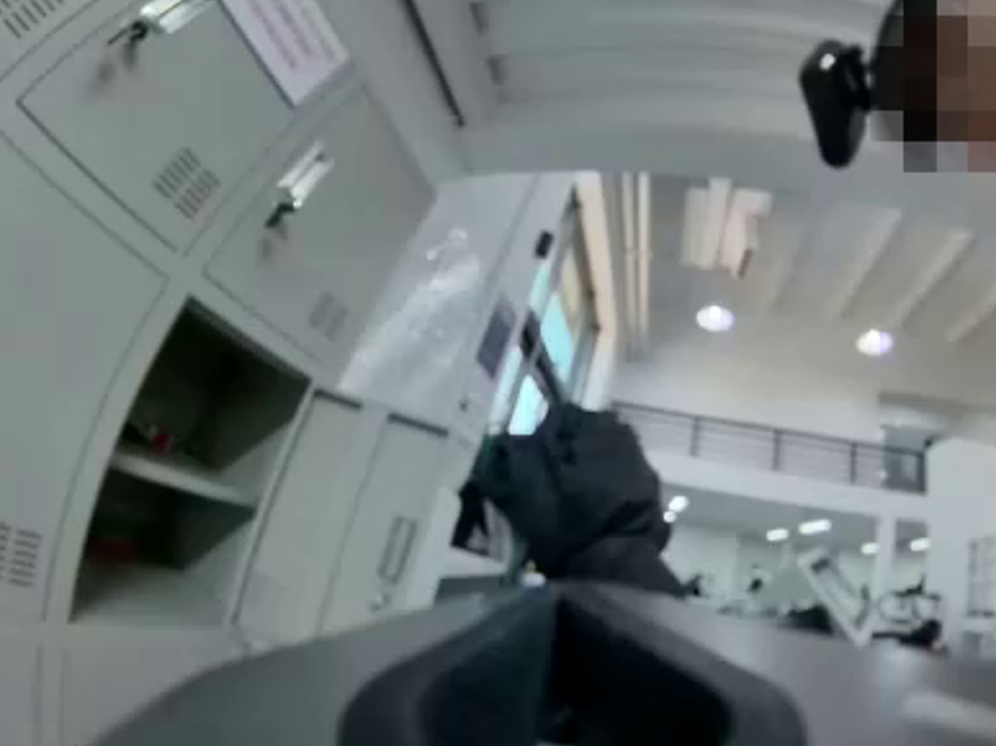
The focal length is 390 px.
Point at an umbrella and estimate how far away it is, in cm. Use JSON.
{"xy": [564, 490], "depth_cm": 20.0}
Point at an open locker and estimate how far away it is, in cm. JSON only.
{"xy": [194, 443], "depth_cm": 65.1}
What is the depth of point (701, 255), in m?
4.59
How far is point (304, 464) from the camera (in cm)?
53.8
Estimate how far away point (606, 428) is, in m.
0.23
